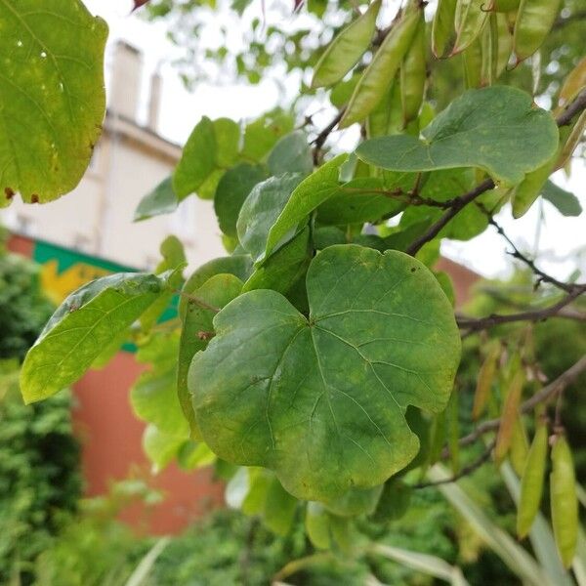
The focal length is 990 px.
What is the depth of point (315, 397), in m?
0.397
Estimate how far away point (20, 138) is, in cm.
39.9
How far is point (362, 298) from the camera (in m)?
0.408
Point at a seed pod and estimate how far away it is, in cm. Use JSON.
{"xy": [564, 501], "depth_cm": 54.8}
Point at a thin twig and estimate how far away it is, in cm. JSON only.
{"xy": [524, 258], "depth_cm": 53.5}
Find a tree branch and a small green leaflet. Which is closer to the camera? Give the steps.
Tree branch: pixel (527, 403), depth ≈ 60.9 cm
Small green leaflet: pixel (329, 372), depth ≈ 39.7 cm
Comparison: 39.7 < 60.9
Answer: small green leaflet
